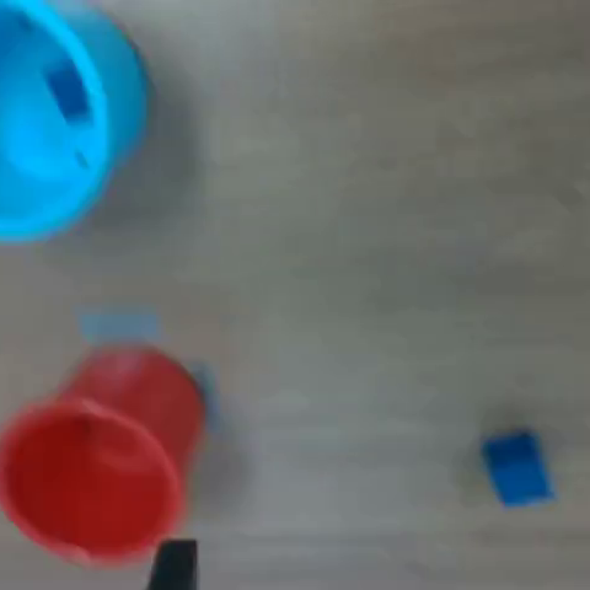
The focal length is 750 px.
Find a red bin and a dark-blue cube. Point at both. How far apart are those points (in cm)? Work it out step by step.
Red bin: pixel (91, 464), depth ~ 41.9 cm
Dark-blue cube: pixel (511, 455), depth ~ 37.7 cm
Difference in the image plane ~ 21.9 cm
Depth difference = 41.9 - 37.7 = 4.2 cm
Total distance = sqrt(difference in the image plane**2 + depth difference**2) = sqrt(21.9**2 + 4.2**2) = 22.3 cm
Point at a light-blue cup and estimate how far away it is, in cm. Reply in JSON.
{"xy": [6, 105], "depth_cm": 34.7}
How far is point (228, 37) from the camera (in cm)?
32.8
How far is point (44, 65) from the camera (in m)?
0.34
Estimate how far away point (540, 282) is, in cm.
35.0
